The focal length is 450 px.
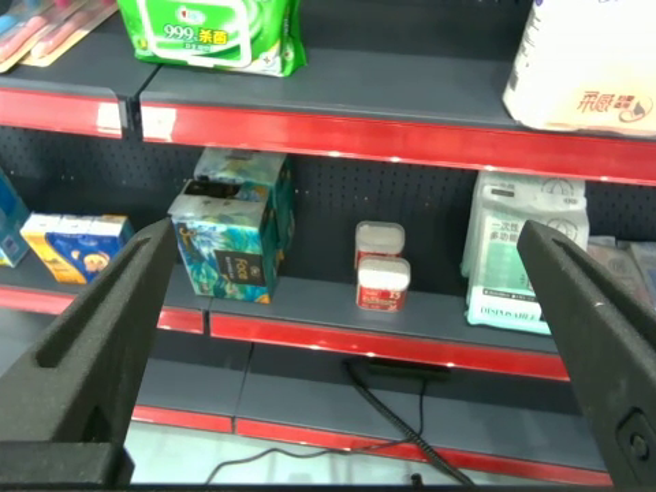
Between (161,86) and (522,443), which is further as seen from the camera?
(522,443)

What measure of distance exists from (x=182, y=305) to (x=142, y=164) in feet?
1.062

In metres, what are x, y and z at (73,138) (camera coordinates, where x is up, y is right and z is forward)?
(0.206, -0.489, 0.854)

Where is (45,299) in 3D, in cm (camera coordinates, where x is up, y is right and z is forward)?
(-9.1, -47.2, 73.8)

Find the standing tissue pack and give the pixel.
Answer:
(611,62)

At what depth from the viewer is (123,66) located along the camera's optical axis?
1.602 ft

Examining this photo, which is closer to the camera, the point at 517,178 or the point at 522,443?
the point at 517,178

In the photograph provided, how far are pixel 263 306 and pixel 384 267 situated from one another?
20.9 cm

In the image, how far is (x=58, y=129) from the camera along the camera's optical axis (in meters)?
0.465

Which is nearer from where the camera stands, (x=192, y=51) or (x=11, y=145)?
(x=192, y=51)

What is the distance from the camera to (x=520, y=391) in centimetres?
103.7

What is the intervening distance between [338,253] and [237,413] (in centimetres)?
42.7

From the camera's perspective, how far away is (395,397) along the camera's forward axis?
101.2 centimetres

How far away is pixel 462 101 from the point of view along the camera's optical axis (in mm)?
457

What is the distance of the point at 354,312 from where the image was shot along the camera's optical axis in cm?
74.1

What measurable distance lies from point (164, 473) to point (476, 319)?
0.745 metres

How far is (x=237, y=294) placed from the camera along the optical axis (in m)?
0.733

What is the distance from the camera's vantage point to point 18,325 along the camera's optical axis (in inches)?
42.33
